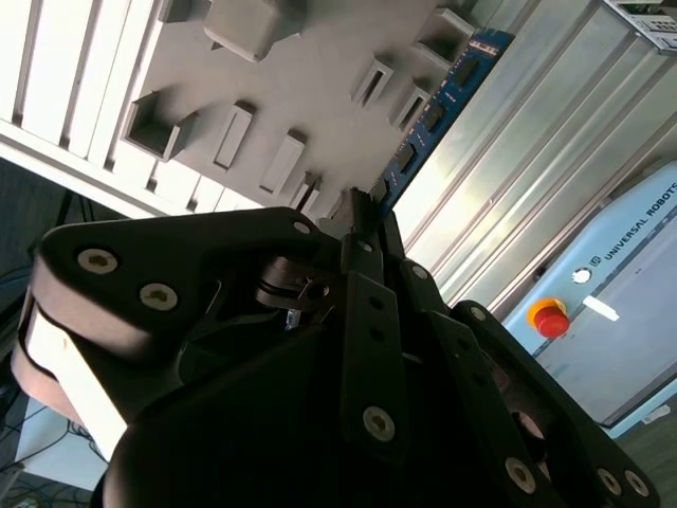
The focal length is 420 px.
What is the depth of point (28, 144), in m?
0.366
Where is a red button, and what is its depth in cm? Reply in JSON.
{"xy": [551, 322], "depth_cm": 38.1}
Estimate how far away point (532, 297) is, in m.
0.393
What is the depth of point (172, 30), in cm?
31.1
